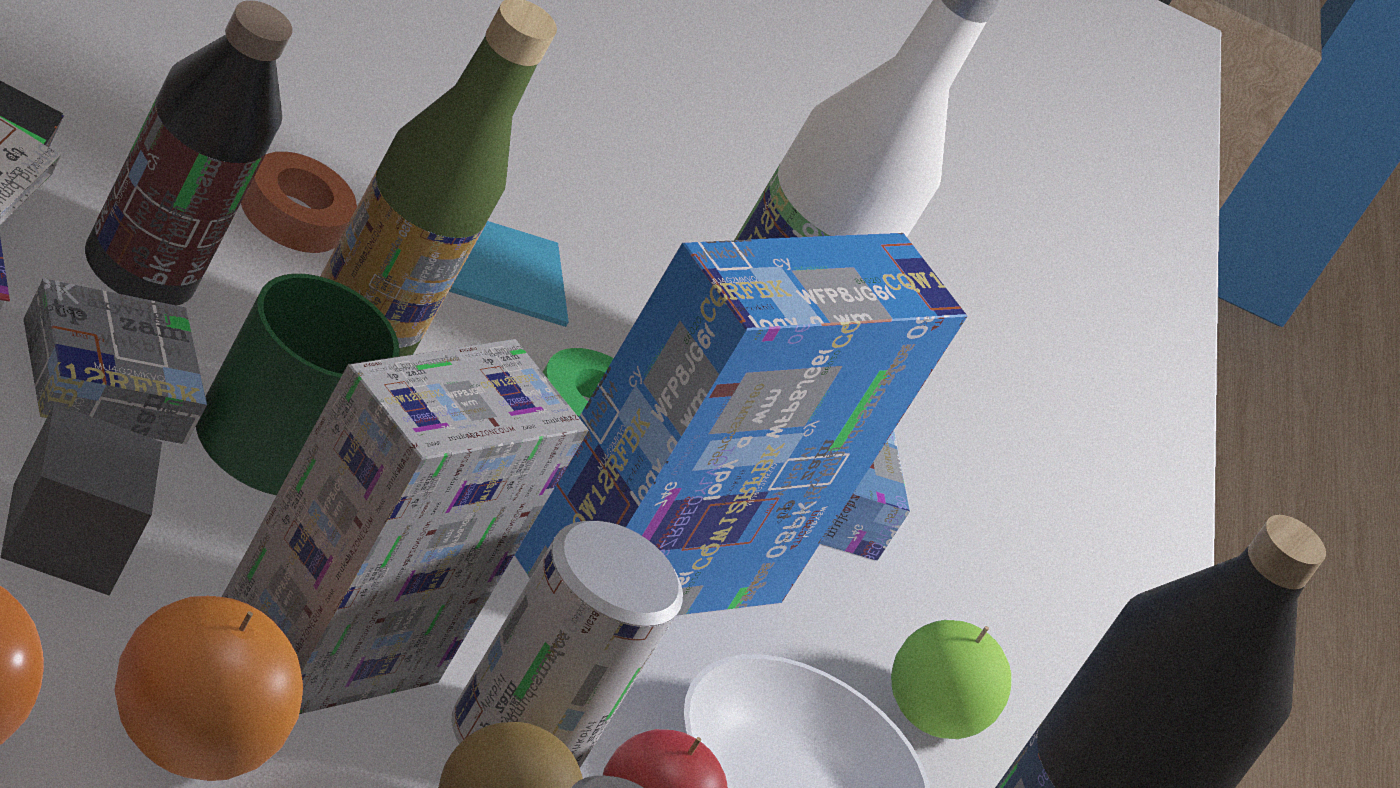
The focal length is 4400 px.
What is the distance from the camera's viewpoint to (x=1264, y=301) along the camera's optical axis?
14.982 ft

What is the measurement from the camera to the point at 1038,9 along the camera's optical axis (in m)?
2.86

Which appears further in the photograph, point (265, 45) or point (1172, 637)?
point (265, 45)

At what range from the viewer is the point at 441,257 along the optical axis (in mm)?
2163

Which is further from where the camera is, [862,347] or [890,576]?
[890,576]

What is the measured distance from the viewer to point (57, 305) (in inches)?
83.45

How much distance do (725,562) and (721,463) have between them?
0.289ft

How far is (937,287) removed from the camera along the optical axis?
2147 mm

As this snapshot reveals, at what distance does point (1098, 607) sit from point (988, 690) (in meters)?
0.20

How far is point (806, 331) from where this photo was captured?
207.4 cm

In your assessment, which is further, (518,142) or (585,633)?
(518,142)

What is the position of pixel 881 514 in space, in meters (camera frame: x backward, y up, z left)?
(-2.298, -0.063, -0.095)

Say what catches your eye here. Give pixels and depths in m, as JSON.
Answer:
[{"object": "bottle", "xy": [441, 180], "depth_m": 2.135}, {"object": "can", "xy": [575, 637], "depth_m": 1.995}]

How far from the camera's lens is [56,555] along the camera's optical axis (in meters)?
2.01

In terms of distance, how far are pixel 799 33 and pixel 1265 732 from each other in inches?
33.81

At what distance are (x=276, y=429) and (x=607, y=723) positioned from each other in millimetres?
219

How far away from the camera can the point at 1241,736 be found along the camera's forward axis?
6.350 ft

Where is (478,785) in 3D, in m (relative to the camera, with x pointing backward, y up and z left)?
(-1.968, -0.175, 0.099)
